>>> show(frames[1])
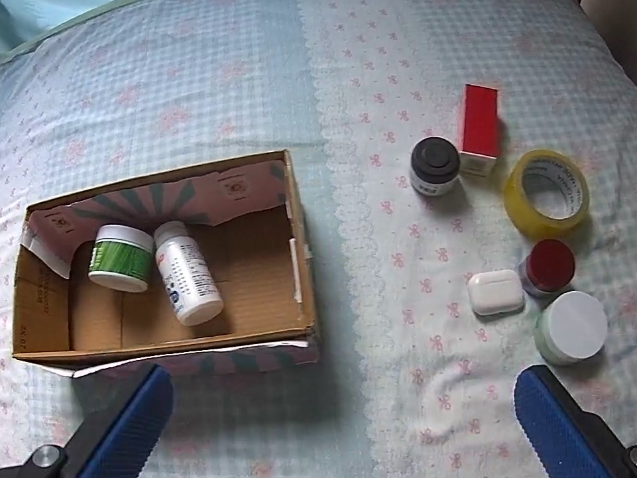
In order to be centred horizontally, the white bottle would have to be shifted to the right.
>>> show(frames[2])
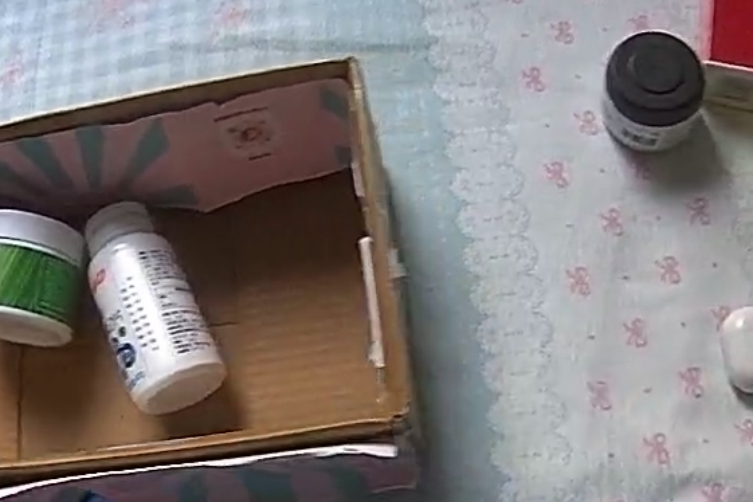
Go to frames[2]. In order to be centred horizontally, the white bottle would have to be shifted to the right.
